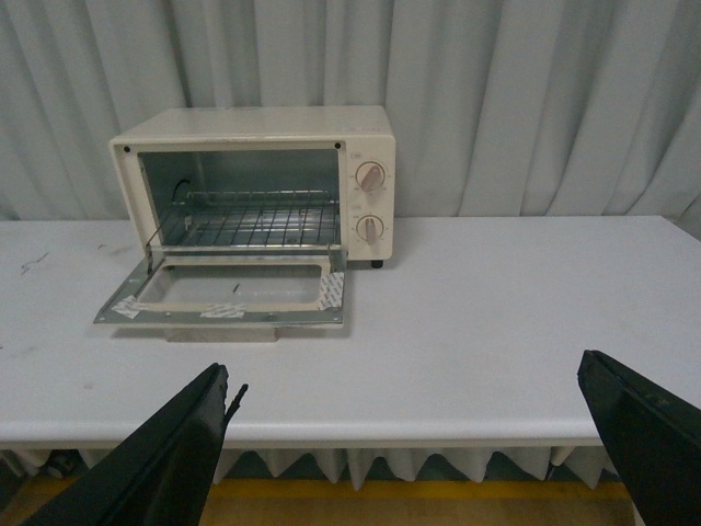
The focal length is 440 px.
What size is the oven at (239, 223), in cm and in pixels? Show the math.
Physical size: about 35.0 cm
Edge pixels: (133, 223), (392, 223)
Size in the image = 392 - 133 = 259 px
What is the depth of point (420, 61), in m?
0.653
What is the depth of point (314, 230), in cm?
67.5
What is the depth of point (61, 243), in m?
0.730
